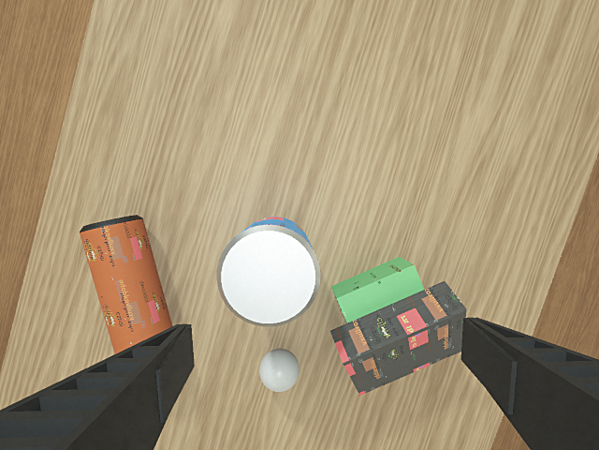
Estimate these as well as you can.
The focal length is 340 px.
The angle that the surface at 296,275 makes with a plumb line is 90°.
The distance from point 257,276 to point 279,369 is 0.13 m.
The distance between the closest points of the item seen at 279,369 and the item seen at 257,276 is 0.06 m.
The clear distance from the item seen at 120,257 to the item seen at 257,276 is 0.07 m.
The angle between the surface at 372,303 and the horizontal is 0°.
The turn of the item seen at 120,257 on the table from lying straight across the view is 77°.
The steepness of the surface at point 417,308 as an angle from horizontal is 52°.
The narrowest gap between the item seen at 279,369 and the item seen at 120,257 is 0.08 m.
